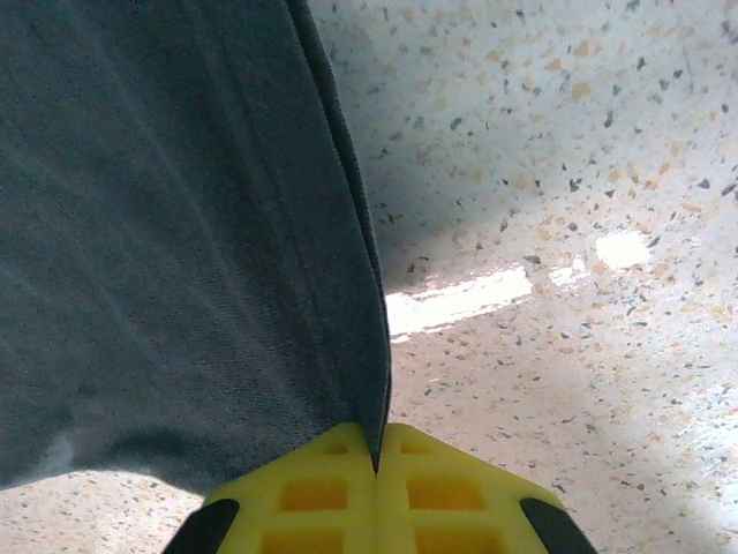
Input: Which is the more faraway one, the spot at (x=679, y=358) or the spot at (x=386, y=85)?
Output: the spot at (x=679, y=358)
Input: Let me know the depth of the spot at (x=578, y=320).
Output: 0.134 meters
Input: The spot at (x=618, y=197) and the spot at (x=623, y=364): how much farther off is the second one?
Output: 0.022 meters
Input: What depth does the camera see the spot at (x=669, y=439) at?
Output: 0.148 meters
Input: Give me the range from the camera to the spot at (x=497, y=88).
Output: 0.110 meters
